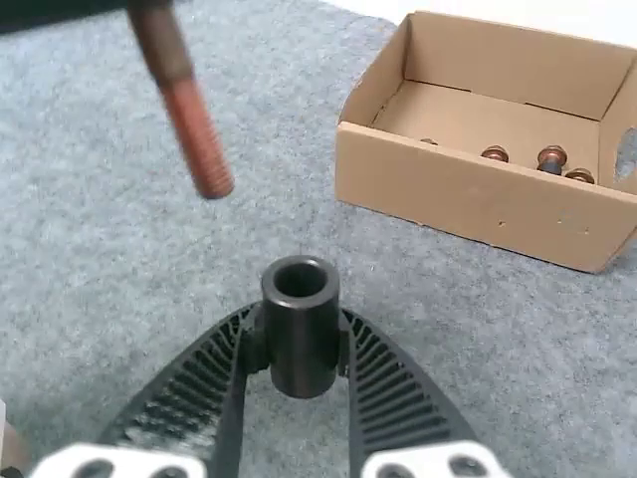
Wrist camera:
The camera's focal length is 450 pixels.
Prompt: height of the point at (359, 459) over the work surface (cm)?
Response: 15.6

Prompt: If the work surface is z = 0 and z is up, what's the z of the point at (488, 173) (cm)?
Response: 5.9

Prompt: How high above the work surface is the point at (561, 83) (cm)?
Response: 2.9

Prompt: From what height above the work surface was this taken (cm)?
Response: 24.2

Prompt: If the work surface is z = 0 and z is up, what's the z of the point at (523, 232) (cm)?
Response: 2.0

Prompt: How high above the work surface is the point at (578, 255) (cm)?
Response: 1.7

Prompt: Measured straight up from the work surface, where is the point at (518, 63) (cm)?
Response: 3.7

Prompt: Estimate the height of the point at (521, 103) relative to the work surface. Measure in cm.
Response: 0.0

